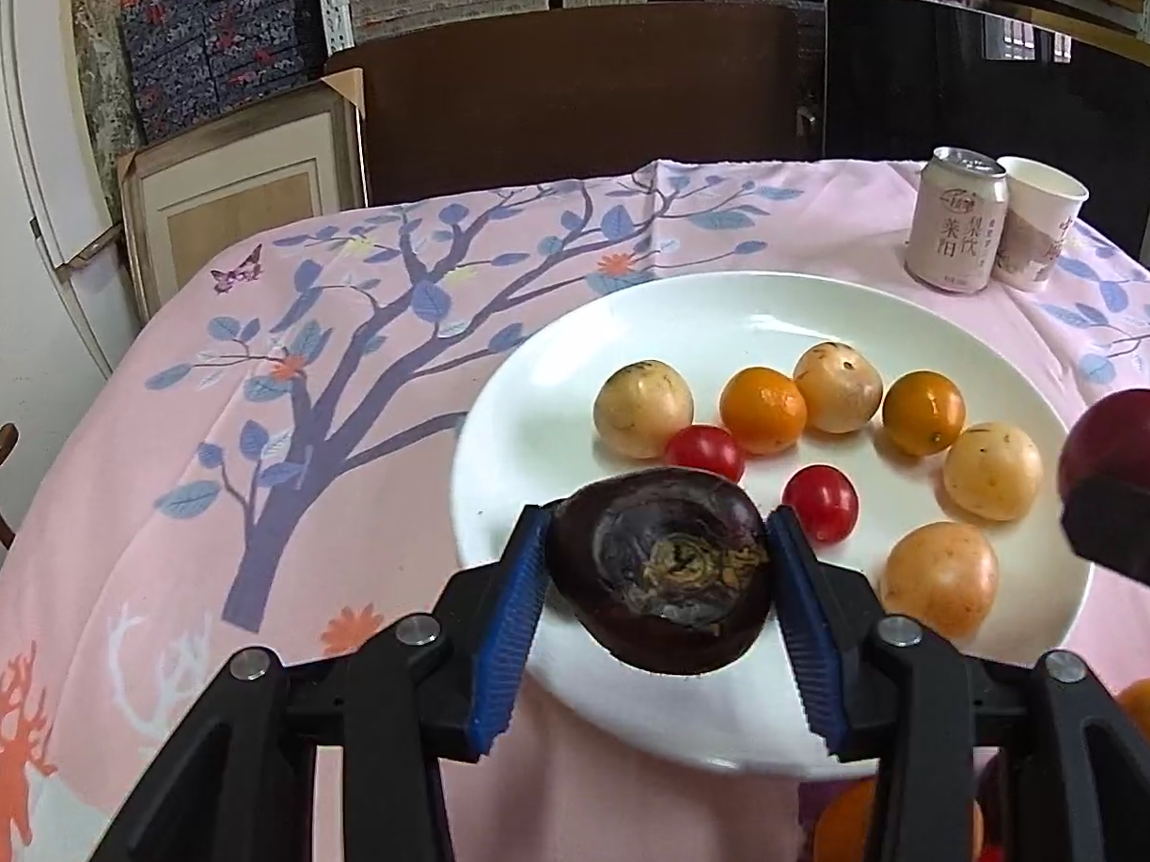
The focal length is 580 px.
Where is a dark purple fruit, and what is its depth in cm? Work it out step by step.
Position in the image: (656, 558)
Endpoints: (559, 589), (767, 556)
Span in pixels = √((767 - 559)² + (589 - 556)²) = 211 px
Real span ≈ 4.1 cm
Distance = focal length · real span / span in pixels = 580 · 4.1 / 211 = 11.3 cm
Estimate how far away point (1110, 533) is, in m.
0.089
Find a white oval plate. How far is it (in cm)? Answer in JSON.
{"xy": [526, 444], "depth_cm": 23.7}
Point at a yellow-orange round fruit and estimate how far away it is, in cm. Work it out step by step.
Position in the image: (761, 406)
Endpoints: (734, 375), (793, 444)
Span in pixels = √((793 - 734)² + (444 - 375)²) = 91 px
Real span ≈ 3.7 cm
Distance = focal length · real span / span in pixels = 580 · 3.7 / 91 = 23.6 cm
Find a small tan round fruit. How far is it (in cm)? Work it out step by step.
Position in the image: (646, 406)
Endpoints: (607, 445), (676, 371)
Span in pixels = √((676 - 607)² + (445 - 371)²) = 101 px
Real span ≈ 4.1 cm
Distance = focal length · real span / span in pixels = 580 · 4.1 / 101 = 23.5 cm
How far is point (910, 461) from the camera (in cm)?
23.8
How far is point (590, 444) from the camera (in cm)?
24.9
